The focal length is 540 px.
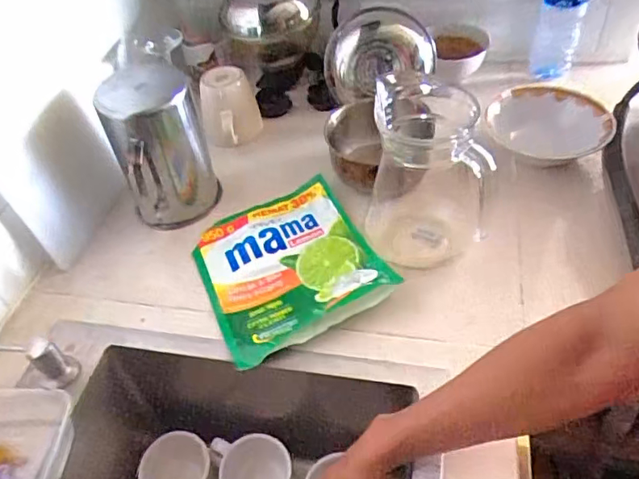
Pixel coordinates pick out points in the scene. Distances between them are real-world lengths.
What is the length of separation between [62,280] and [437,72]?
65.1 centimetres

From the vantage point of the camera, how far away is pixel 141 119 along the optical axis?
0.62 metres

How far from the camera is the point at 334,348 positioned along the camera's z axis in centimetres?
58.7

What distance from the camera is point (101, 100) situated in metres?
0.61

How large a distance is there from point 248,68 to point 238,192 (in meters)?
0.22

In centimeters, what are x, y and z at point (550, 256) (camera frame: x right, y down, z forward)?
(35.1, 2.5, 82.2)

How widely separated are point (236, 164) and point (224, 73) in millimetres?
136

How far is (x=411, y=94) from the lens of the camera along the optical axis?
0.61m

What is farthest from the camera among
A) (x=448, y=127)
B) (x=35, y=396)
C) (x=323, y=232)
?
(x=323, y=232)

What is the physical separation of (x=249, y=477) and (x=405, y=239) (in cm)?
37.3

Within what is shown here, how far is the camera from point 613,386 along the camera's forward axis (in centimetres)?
37.7

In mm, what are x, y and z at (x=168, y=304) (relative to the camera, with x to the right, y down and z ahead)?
(-181, 78, 649)

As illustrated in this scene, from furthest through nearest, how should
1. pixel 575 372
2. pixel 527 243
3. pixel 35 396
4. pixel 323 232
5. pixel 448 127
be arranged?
pixel 527 243
pixel 323 232
pixel 448 127
pixel 35 396
pixel 575 372

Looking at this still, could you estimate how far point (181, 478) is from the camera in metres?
0.70

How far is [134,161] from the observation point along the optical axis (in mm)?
619

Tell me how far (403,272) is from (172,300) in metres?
0.28

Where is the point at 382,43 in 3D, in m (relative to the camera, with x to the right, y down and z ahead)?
(0.090, -0.283, 0.781)

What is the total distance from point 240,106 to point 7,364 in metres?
0.46

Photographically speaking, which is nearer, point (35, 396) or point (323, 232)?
point (35, 396)

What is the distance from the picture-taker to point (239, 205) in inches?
34.39

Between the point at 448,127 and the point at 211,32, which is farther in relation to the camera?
the point at 211,32

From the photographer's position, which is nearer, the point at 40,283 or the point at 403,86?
the point at 403,86

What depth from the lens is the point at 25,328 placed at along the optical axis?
2.094ft
